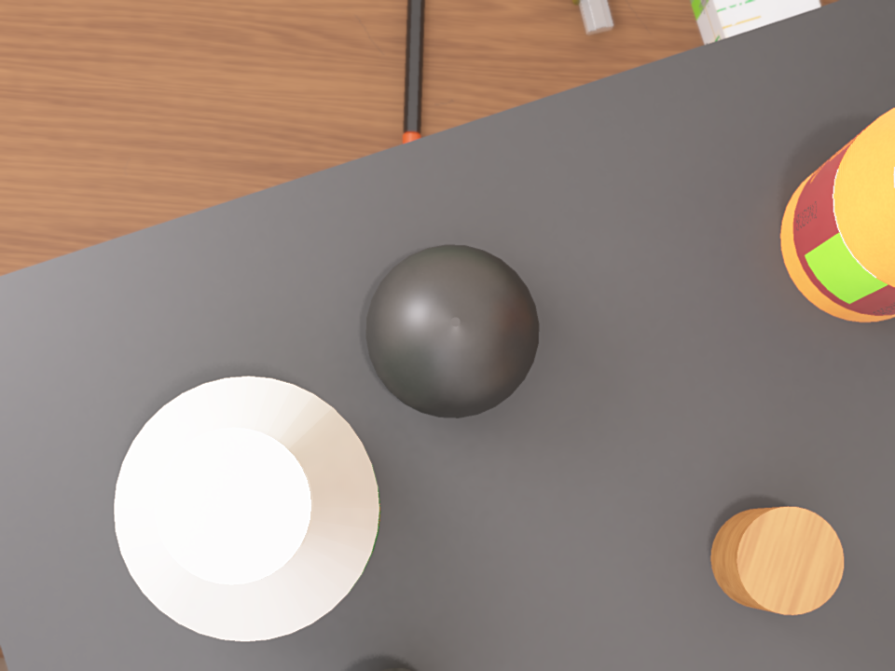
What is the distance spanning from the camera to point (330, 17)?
33.74 inches

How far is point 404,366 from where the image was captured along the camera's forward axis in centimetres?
45.1

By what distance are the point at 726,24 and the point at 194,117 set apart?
0.786ft

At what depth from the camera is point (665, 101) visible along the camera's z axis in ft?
1.63

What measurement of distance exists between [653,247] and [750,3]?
14.12 inches

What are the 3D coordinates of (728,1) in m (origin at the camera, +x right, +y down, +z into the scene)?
(0.122, -0.145, 0.820)

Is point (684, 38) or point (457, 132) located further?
point (684, 38)

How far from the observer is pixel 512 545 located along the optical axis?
1.585ft

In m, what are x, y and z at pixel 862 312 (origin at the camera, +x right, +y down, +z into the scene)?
(0.104, -0.006, 0.475)

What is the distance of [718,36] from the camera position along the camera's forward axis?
2.728 ft

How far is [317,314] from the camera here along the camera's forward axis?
48.8 cm

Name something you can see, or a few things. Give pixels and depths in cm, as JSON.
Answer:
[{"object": "bottle", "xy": [247, 509], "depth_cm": 36.2}]

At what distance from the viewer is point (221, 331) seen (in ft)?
1.60

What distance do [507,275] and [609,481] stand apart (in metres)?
0.07

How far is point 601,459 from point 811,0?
1.305 ft

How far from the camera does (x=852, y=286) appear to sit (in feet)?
1.49

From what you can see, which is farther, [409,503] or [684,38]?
[684,38]
